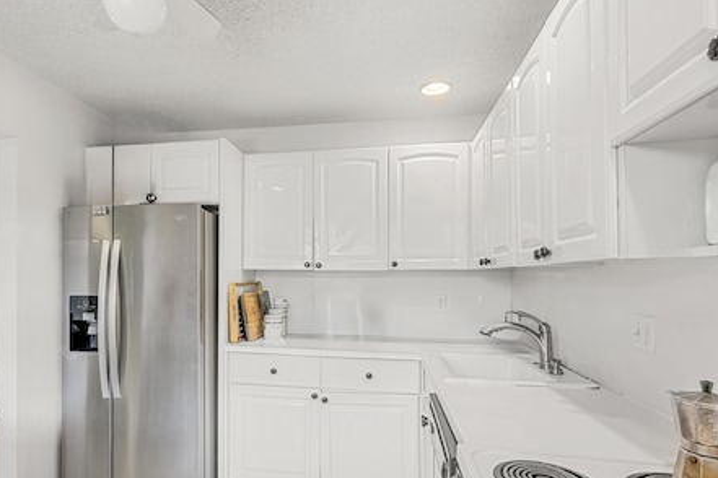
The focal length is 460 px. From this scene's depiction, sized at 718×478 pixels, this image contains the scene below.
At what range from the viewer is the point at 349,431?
262 cm

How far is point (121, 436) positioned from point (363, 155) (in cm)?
226

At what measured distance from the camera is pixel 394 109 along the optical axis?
3152mm

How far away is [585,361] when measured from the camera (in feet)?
6.71

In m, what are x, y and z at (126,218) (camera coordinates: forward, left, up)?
(2.53, 1.35, 0.12)

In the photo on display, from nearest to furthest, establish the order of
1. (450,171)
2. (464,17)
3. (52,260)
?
1. (464,17)
2. (52,260)
3. (450,171)

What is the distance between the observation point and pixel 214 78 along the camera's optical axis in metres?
2.57

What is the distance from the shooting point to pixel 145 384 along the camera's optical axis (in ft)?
8.05

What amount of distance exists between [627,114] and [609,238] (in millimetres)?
270

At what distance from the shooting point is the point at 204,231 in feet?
8.49

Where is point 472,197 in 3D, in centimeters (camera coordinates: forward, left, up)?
(293, -67, 24)

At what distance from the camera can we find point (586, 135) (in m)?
1.28

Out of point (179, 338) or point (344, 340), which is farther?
point (344, 340)

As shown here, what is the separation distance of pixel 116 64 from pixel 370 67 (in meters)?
1.33

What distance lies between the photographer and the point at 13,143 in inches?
90.2

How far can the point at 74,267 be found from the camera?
8.28ft

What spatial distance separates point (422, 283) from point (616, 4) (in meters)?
2.26

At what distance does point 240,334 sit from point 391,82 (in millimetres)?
1759

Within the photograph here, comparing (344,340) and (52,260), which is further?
(344,340)

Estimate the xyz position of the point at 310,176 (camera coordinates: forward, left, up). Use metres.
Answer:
(3.05, 0.34, 0.40)

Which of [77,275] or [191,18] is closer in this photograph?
[191,18]

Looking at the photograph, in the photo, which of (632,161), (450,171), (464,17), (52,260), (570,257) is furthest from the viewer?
(450,171)

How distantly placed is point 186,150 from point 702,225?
2.53 metres
